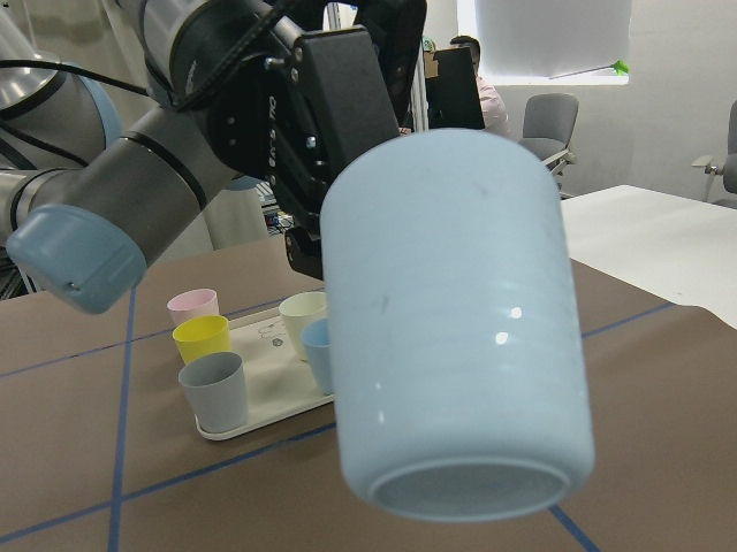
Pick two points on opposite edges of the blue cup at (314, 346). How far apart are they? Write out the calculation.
True span ≈ 8.4 cm
Edge pixels: (313, 323), (318, 386)
Span in the image = √((318 - 313)² + (386 - 323)²) = 63 px
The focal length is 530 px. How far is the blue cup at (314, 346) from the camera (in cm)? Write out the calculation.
Distance = focal length × true span / span in the image = 530 × 8.4 / 63 = 70.7 cm
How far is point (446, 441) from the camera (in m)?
0.123
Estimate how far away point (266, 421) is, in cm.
66.5
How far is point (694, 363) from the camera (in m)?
0.666
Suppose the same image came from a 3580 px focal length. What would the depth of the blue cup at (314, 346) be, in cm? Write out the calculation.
Distance = focal length × true span / span in the image = 3580 × 8.4 / 63 = 477.3 cm
